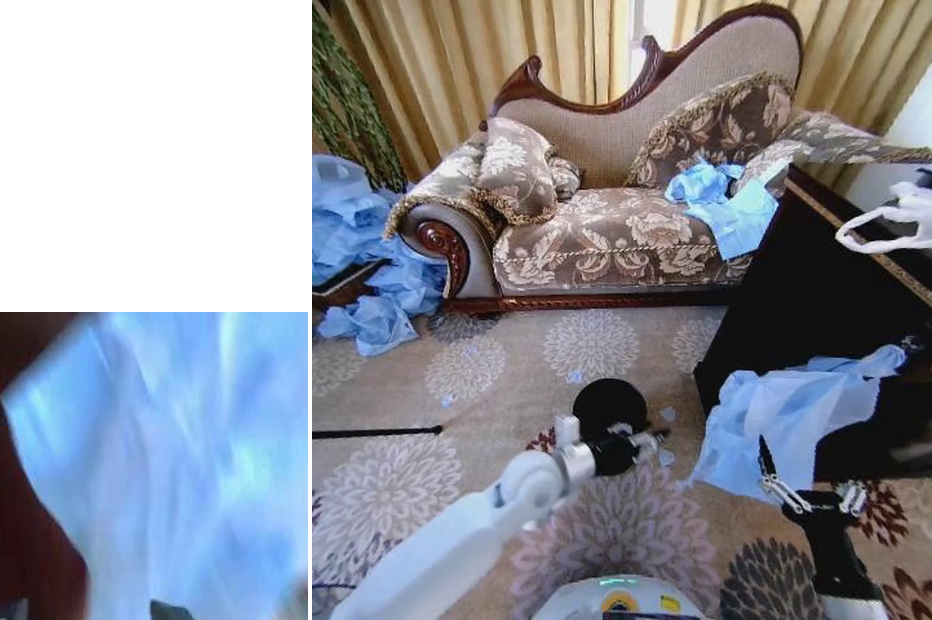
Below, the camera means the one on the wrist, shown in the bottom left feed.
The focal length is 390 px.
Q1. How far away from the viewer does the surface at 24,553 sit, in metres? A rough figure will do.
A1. The z-distance from the camera to the surface at 24,553 is 0.55 m.

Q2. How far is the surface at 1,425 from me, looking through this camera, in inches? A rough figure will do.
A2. The surface at 1,425 appears at a camera distance of 22 in.

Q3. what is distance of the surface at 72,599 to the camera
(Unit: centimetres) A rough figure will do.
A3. The camera is separated from the surface at 72,599 by 53 cm.

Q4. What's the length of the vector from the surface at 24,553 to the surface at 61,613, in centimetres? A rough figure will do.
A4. Measured in 3D, the distance from the surface at 24,553 to the surface at 61,613 is 9 cm.

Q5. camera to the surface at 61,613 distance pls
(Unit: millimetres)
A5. The surface at 61,613 has a depth from the camera of 535 mm.

